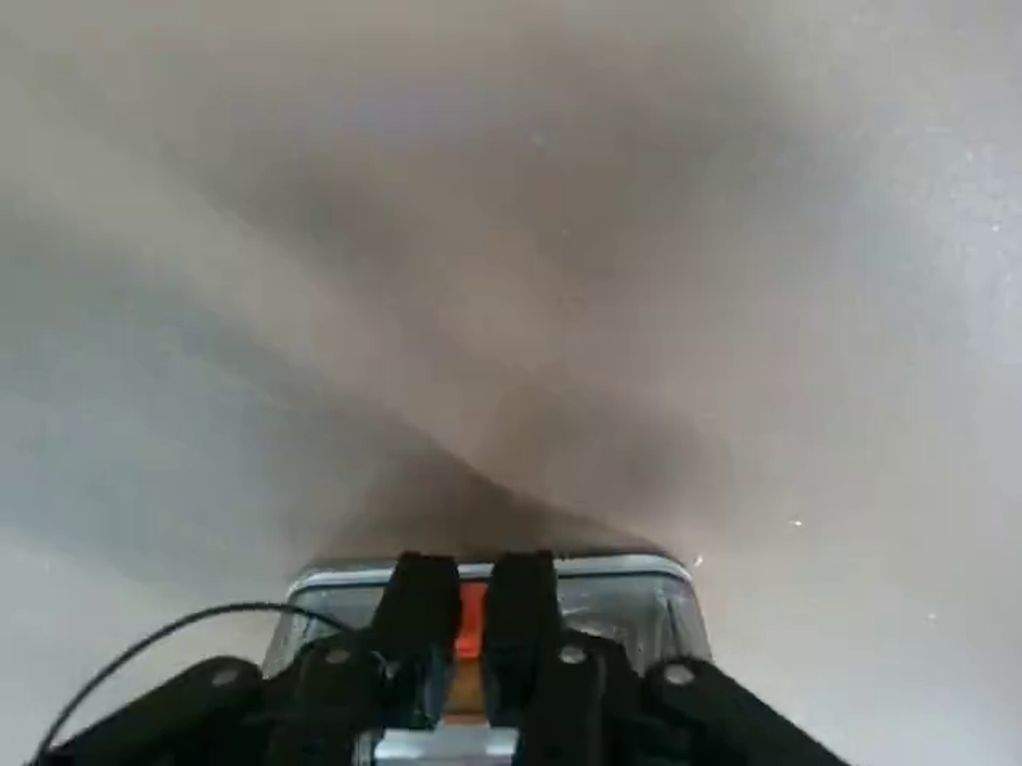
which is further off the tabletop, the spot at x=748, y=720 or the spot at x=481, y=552 the spot at x=748, y=720
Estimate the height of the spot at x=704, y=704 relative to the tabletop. 76mm
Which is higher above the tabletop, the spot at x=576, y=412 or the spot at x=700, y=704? the spot at x=700, y=704
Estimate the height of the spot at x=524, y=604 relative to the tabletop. 50mm
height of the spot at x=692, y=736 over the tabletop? 79mm
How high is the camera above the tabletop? 120mm
